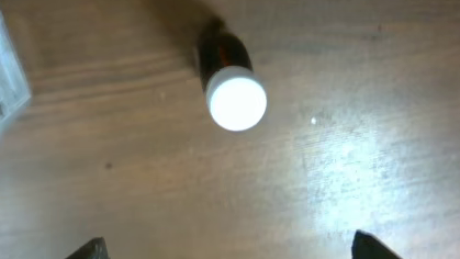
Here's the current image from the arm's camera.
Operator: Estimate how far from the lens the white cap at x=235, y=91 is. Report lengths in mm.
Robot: Approx. 181 millimeters
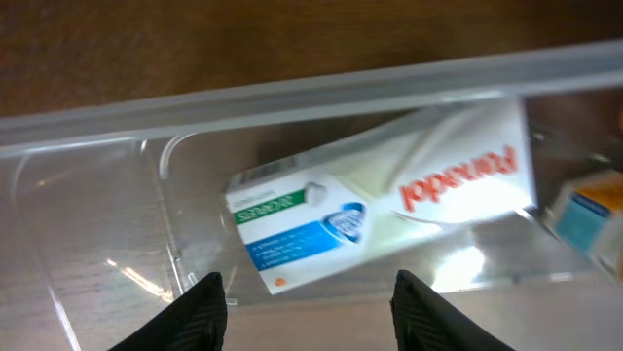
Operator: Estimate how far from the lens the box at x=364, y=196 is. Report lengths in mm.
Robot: Approx. 128 millimeters
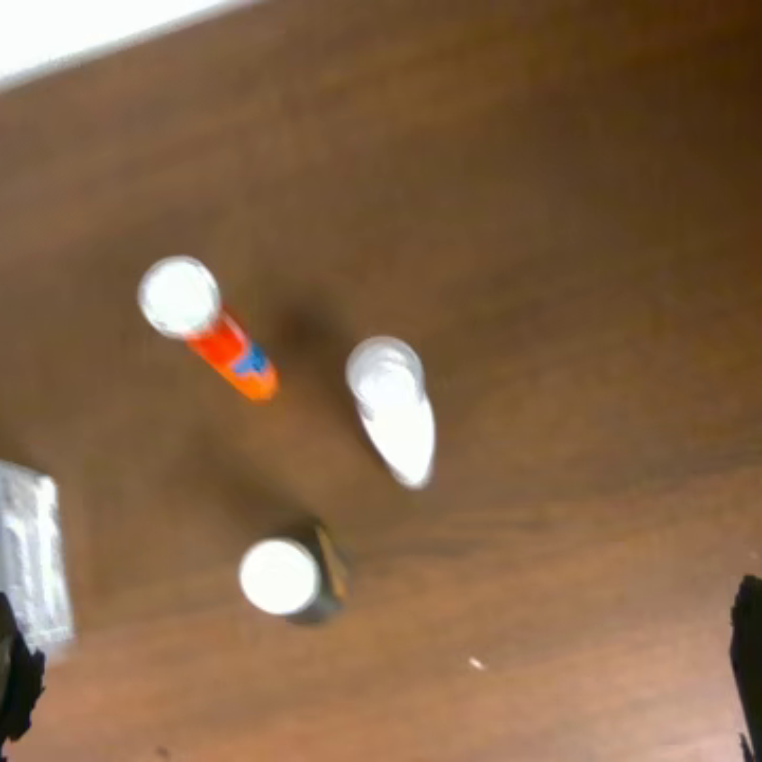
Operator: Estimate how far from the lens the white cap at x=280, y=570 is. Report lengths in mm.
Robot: Approx. 292 millimeters
